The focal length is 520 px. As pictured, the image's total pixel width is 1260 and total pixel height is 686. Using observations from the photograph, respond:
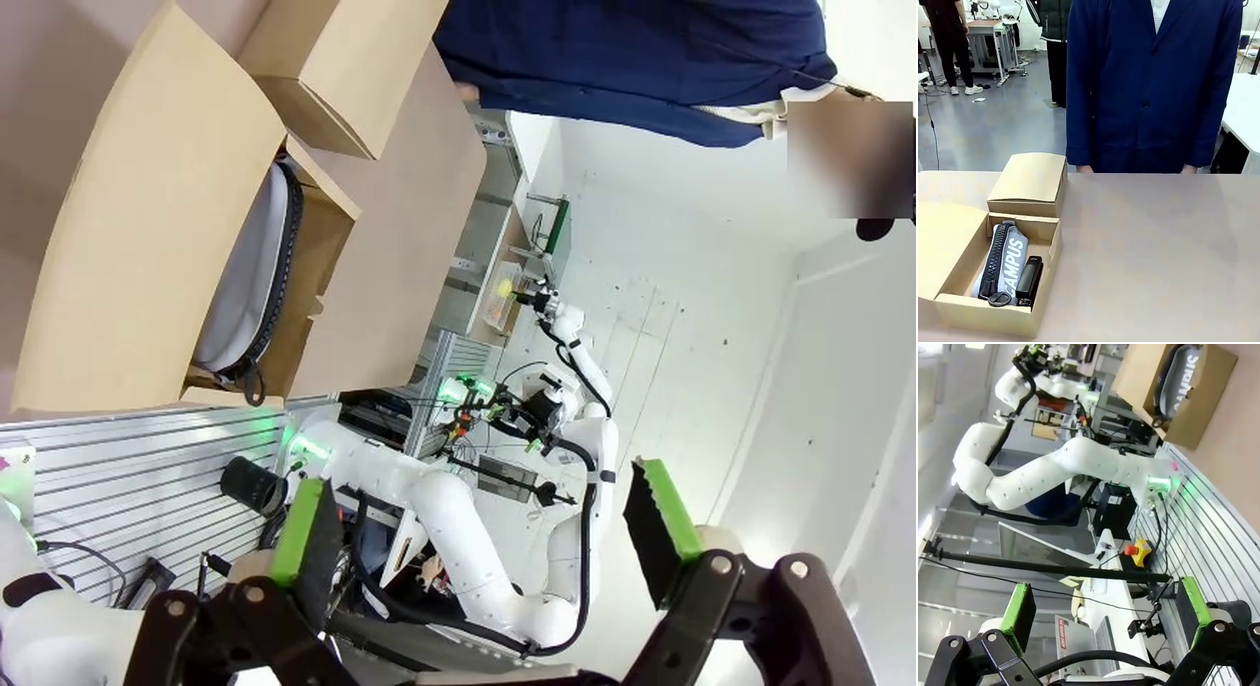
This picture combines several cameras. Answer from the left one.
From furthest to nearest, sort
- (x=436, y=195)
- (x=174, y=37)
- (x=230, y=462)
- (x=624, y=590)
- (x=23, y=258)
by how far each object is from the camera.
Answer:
1. (x=624, y=590)
2. (x=436, y=195)
3. (x=230, y=462)
4. (x=23, y=258)
5. (x=174, y=37)

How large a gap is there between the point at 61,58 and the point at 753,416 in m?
4.010

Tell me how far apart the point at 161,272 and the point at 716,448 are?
383.7 cm

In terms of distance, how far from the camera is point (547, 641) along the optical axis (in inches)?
34.81

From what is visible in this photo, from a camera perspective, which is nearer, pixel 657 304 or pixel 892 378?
pixel 892 378

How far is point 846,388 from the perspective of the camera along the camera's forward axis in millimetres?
2308

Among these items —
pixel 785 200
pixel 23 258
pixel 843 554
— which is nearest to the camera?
pixel 23 258

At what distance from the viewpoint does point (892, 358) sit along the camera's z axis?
194.2 centimetres

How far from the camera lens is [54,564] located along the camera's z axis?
0.490m

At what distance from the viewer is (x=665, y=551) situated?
10.6cm

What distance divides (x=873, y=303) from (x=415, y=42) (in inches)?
117.03

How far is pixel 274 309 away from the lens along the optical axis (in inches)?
18.42

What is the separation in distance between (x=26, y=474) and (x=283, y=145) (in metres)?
0.467

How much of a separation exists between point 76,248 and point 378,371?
815mm

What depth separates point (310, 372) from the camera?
0.764 meters

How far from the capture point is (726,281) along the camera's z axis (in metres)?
3.514

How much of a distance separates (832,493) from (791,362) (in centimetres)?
127.2

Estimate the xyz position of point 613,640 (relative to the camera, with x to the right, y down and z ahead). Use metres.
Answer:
(1.142, 2.127, 3.301)

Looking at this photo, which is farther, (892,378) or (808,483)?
(808,483)

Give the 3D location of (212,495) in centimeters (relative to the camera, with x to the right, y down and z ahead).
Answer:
(-44.5, 26.2, 84.6)

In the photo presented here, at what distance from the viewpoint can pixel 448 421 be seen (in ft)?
7.658

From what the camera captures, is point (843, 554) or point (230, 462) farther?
point (843, 554)

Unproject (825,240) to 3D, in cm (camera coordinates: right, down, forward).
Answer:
(265.6, -79.7, 304.5)
